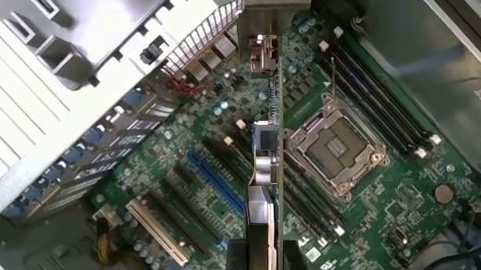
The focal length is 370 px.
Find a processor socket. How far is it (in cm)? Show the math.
Position in the image: (334, 144)
Edges: (309, 120), (364, 175)
Apparent span = √((364 - 309)² + (175 - 120)²) = 78 px
True span ≈ 8.1 cm
Distance from the camera = focal length × true span / apparent span = 370 × 8.1 / 78 = 38.4 cm
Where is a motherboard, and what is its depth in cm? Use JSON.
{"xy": [376, 183], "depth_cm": 38.2}
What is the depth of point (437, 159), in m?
0.382
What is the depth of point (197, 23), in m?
0.231
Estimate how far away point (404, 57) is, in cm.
33.1
